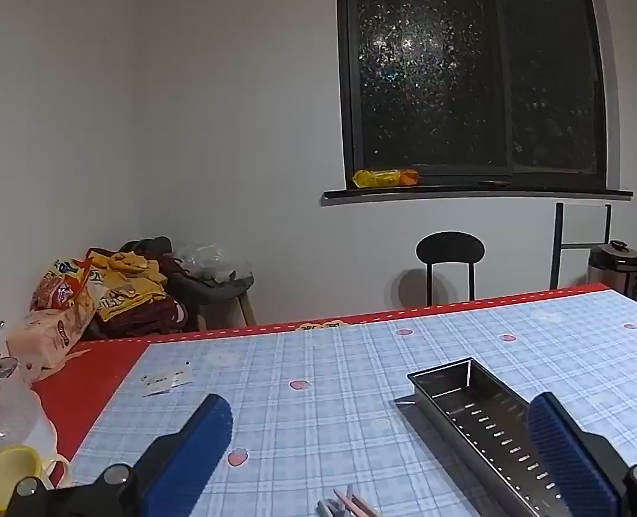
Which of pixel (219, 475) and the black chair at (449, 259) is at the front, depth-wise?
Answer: Pixel (219, 475).
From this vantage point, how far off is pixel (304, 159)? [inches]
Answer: 54 in.
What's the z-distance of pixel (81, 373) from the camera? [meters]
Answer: 0.59 m.
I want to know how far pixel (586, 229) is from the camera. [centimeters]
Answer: 145 cm.
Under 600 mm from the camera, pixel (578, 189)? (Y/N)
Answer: N.
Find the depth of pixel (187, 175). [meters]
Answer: 1.35 m.
